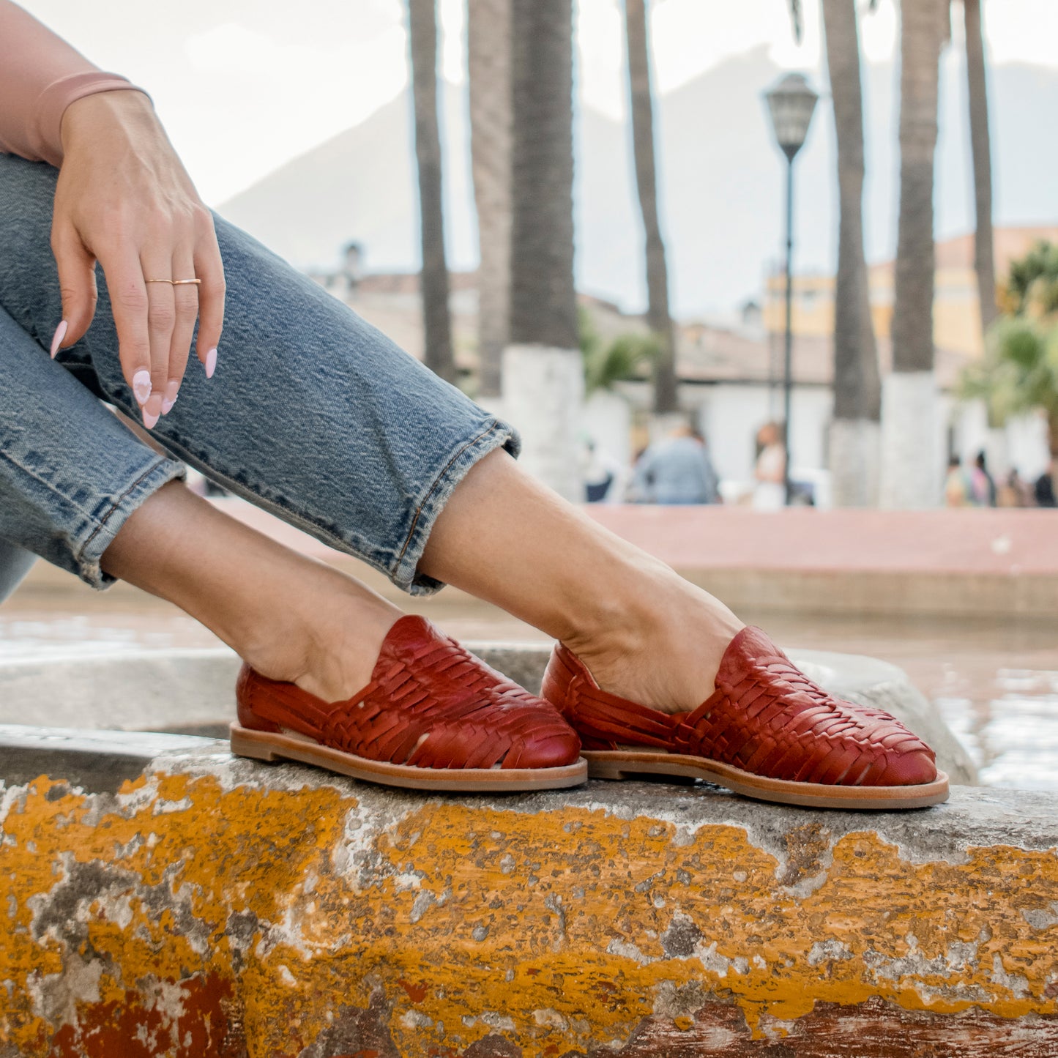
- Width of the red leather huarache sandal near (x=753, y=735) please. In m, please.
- 0.096 m.
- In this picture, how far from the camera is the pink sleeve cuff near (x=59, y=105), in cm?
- 126.0 cm.
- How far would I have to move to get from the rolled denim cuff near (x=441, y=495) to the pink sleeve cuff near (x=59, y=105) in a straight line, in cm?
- 34.5 cm.
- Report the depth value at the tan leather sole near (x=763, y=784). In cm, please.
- 119.7 cm.
